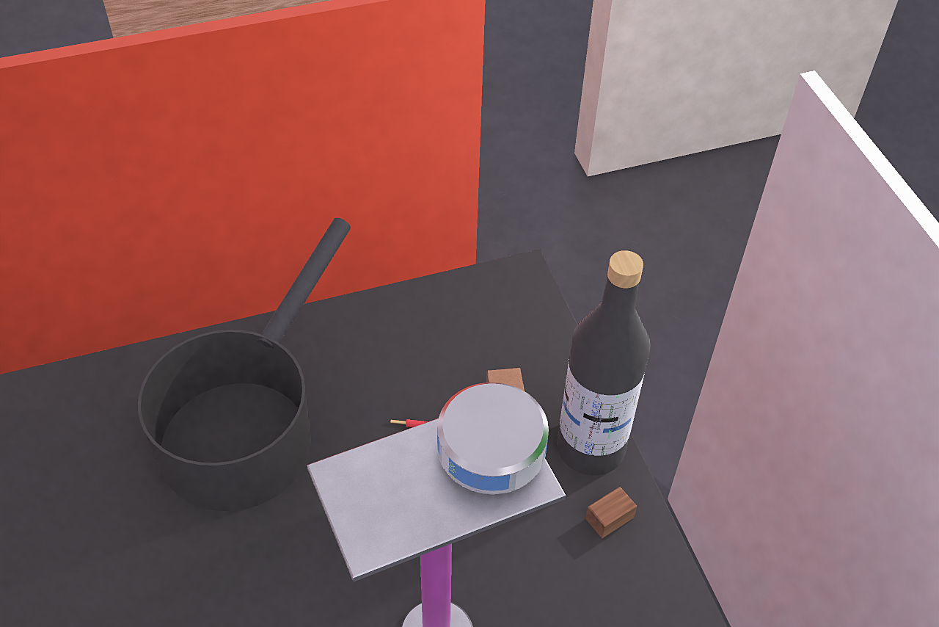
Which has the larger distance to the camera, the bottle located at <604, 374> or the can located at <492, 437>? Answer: The bottle.
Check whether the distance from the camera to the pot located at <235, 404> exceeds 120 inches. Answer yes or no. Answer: no
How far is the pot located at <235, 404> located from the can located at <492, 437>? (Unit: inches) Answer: It's about 19.5 inches.
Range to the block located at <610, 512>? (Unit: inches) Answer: The depth is 45.1 inches.
